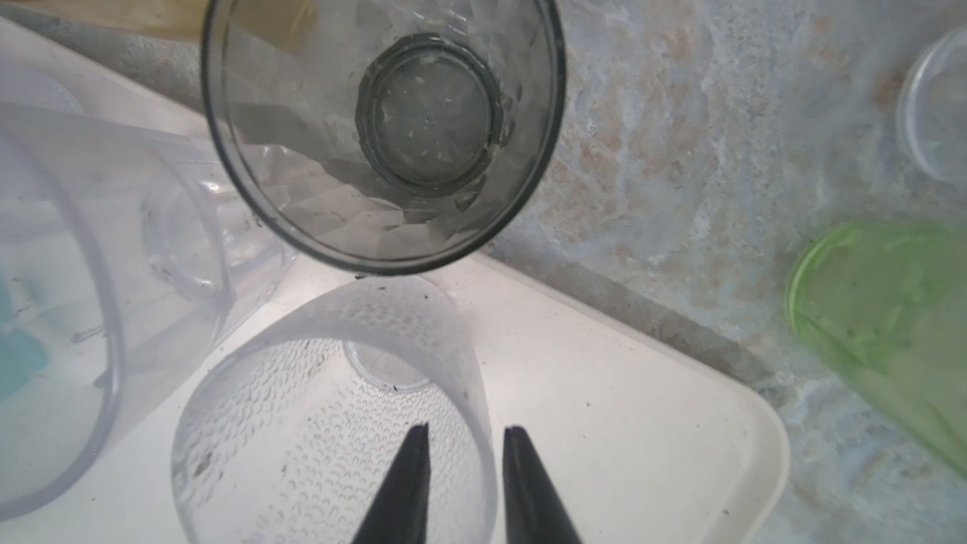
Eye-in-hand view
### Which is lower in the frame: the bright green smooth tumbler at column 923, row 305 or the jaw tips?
the jaw tips

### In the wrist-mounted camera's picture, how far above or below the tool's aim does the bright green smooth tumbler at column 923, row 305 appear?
up by 22 millimetres

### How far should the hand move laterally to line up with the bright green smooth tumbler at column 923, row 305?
right by 122 millimetres

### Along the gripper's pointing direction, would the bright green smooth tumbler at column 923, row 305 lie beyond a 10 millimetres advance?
yes

